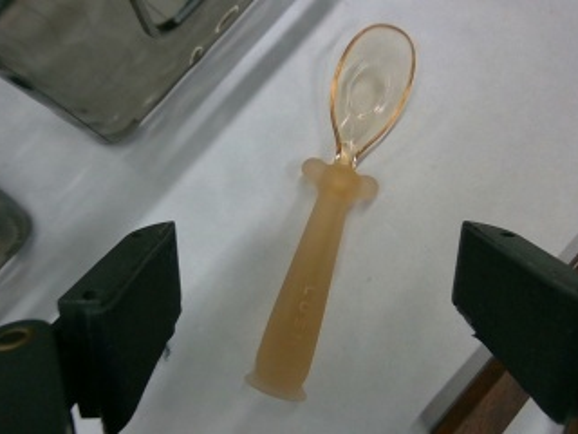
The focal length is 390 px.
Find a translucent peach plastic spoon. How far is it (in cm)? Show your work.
Position in the image: (372, 76)
Endpoints: (268, 392), (390, 25)
Size in the image = √((390 − 268)² + (392 − 25)²) = 387 px
Real size ≈ 14.3 cm
Depth = focal length × real size / size in the image = 390 × 14.3 / 387 = 14.4 cm
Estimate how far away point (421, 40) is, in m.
0.153
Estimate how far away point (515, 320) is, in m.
0.078
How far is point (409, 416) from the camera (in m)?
0.140
